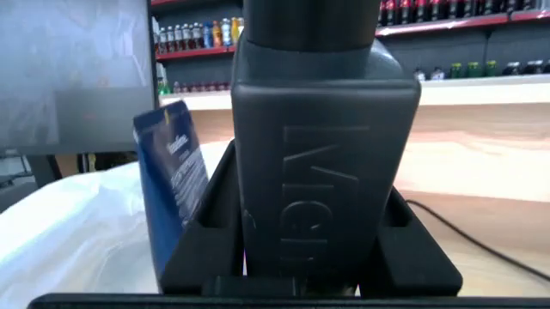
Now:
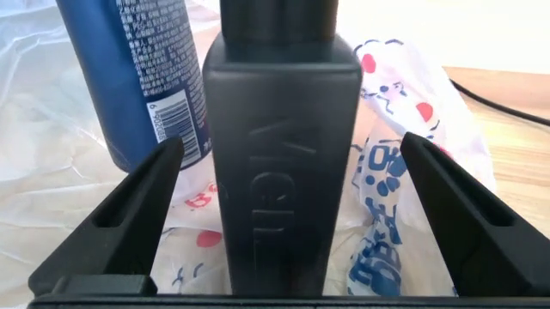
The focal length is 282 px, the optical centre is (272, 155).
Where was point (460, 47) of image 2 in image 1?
[464, 190]
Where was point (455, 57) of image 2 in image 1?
[462, 198]
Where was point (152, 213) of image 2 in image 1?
on the gripper
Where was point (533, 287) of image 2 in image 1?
on the gripper
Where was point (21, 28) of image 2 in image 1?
[121, 245]
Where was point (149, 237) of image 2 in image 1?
on the gripper
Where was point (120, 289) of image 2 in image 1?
on the gripper
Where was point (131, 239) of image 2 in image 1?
on the gripper
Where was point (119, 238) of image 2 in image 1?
on the gripper
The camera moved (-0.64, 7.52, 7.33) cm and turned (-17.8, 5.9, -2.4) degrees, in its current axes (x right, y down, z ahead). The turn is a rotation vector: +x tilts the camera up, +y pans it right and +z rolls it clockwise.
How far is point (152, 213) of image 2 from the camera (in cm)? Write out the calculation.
Same point in image 1: it moves with the camera, so can't triangulate
Depth by eye ≈ 8.9 cm
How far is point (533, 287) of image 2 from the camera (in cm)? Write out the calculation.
Same point in image 1: it moves with the camera, so can't triangulate
Depth by eye ≈ 6.1 cm
